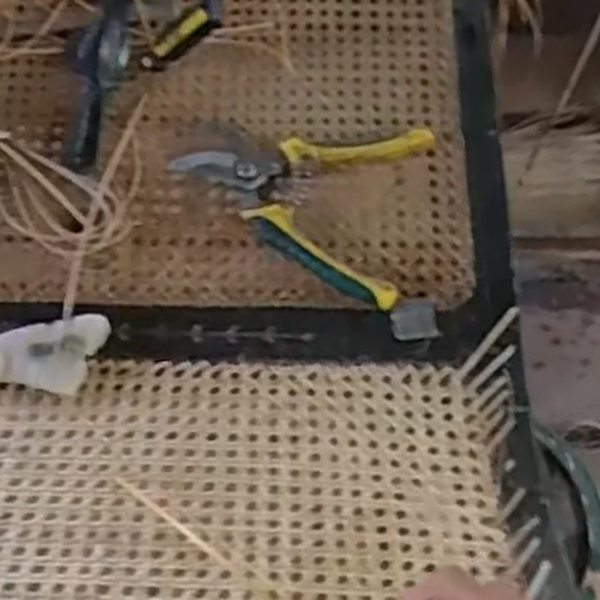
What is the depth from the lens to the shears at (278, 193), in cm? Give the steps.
Opposite edges: (185, 148), (432, 148)
Actual size across the line of sight ≈ 17.7 cm
Apparent size = 432 − 185 = 247 px
Focal length ≈ 890 px
Distance from the camera = focal length × actual size ÷ apparent size = 890 × 17.7 ÷ 247 = 63.8 cm
